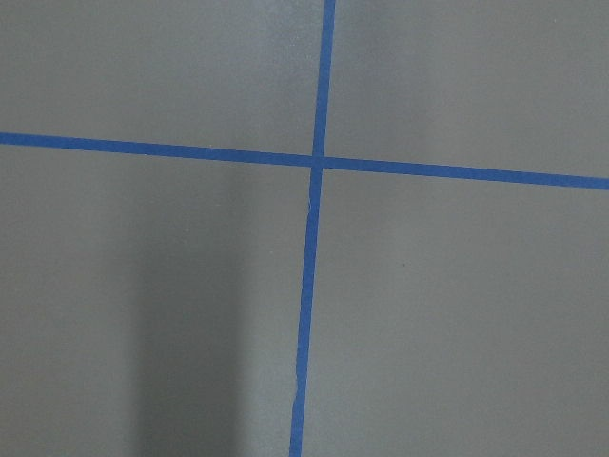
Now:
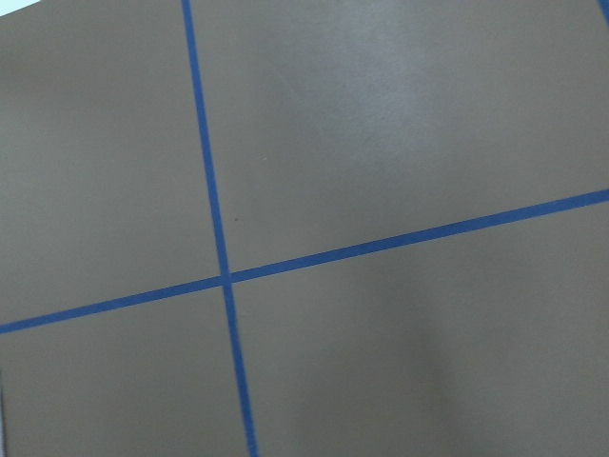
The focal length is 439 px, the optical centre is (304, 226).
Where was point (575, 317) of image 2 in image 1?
[194, 260]
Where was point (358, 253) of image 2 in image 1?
[15, 143]
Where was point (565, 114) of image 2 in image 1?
[258, 69]
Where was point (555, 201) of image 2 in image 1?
[217, 149]
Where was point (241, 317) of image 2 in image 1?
out of view
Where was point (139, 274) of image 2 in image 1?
out of view
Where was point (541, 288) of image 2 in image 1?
[176, 225]
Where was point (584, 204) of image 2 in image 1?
[241, 160]
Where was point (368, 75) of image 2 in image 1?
out of view
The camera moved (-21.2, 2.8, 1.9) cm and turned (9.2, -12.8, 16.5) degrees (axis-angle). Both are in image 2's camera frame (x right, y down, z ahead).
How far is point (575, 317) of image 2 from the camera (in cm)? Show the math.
Same point in image 1: (194, 260)
Lens distortion: small
Without the rotation = (194, 260) rotated by (-9.2, 12.8, -16.5) degrees = (316, 346)
Parallax in x = 316 - 575 = -259 px
Pixels from centre = 316 - 304 = 12 px
Depth = (focal length * move right - pixels from centre * move ahead) / parallax = (439 * (-21.2) - 12 * 1.9) / (-259) = (-9306.8 - 22.8) / (-259) = -9329.6 / (-259) = 36.0 cm
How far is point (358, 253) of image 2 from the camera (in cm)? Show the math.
Same point in image 1: (15, 143)
Lens distortion: small
Without the rotation = (15, 143) rotated by (-9.2, 12.8, -16.5) degrees = (139, 281)
Parallax in x = 139 - 358 = -219 px
Pixels from centre = 139 - 304 = -165 px
Depth = (focal length * move right - pixels from centre * move ahead) / parallax = (439 * (-21.2) - (-165) * 1.9) / (-219) = (-9306.8 - (-313.5)) / (-219) = -8993.3 / (-219) = 41.1 cm
